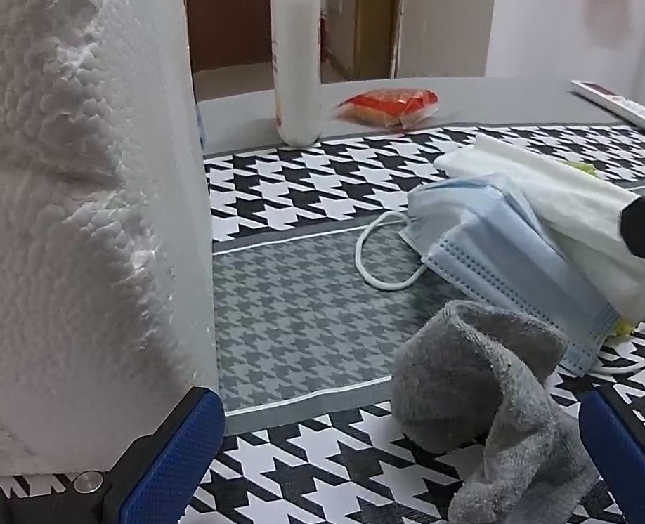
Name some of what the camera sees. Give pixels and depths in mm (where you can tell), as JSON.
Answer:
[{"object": "tall white foam block", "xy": [18, 211]}, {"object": "pale blue pleated face mask", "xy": [503, 260], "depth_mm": 165}, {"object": "crumpled grey sock", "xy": [489, 421]}]

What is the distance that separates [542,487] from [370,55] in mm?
2896

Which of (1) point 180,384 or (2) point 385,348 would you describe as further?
(2) point 385,348

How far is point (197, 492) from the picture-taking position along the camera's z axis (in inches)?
5.40

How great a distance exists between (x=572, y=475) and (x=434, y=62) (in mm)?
1781

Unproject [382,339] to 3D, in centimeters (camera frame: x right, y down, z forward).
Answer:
(2.6, 3.4, 18.8)

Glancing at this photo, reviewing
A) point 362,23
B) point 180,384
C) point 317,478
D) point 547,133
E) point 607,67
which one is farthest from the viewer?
point 362,23

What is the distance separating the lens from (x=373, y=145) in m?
0.341

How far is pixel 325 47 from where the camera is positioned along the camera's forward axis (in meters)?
3.407

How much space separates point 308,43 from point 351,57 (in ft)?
9.101

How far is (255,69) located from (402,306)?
11.960 feet

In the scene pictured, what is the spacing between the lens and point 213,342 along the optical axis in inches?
6.97

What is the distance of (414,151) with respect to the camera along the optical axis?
33.3 centimetres

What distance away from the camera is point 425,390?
11.6cm

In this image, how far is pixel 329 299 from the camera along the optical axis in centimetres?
21.0

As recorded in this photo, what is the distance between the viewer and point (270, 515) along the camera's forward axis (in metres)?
0.130

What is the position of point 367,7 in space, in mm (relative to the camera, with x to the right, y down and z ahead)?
(221, -1620, 2408)

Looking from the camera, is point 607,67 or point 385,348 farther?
point 607,67
